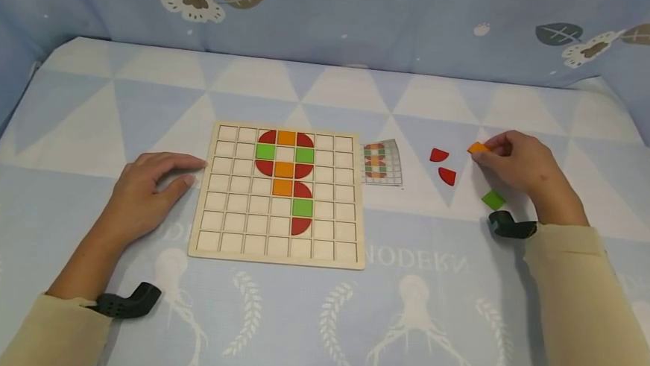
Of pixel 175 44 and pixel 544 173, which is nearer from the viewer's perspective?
pixel 544 173

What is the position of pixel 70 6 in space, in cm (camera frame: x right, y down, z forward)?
(-39.5, -30.4, 47.8)

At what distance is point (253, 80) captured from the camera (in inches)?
21.86

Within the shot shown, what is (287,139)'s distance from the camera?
0.523 metres

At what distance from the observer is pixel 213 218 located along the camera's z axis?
1.485 feet

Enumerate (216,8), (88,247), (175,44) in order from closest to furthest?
(88,247)
(216,8)
(175,44)

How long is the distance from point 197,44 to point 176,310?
448 millimetres

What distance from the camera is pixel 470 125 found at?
0.616m

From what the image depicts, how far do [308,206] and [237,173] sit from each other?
0.365 feet

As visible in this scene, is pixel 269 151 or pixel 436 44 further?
pixel 436 44

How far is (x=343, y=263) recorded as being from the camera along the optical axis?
468 millimetres

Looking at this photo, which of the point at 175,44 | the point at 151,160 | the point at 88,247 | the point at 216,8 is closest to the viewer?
the point at 88,247

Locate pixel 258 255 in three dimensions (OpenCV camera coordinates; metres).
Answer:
(-0.085, 0.102, 0.449)

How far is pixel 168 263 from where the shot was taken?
1.391 ft

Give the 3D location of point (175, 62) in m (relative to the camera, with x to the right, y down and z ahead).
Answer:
(-0.242, -0.216, 0.530)

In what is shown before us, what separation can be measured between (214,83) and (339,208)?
298mm

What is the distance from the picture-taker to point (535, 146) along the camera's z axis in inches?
20.22

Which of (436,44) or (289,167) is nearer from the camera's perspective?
(289,167)

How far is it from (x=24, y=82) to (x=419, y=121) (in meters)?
0.635

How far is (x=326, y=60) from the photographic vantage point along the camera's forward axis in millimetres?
600

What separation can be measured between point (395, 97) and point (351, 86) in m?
0.078

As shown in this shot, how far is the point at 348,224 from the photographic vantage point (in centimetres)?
49.1

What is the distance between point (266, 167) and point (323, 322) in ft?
0.751
